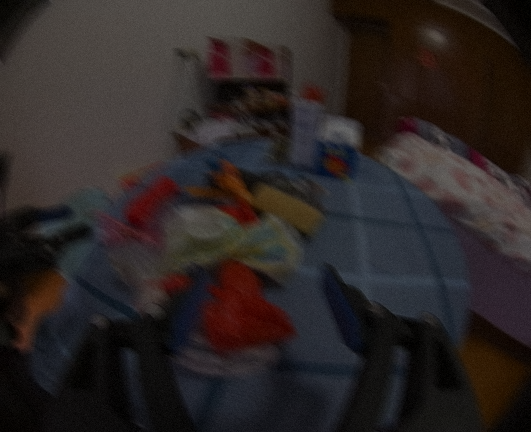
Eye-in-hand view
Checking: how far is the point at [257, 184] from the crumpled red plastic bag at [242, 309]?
19.6 centimeters
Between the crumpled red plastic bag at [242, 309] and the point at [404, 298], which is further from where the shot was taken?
The point at [404, 298]
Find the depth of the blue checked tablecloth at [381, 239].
23.6 centimeters
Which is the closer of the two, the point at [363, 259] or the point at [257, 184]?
The point at [363, 259]
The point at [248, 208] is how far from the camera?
24.1 centimeters
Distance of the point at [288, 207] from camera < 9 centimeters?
Nope
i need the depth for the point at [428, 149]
87.1 centimeters
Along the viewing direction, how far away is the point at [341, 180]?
36.3 centimeters
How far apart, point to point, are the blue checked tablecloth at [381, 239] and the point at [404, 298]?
9.1 centimeters
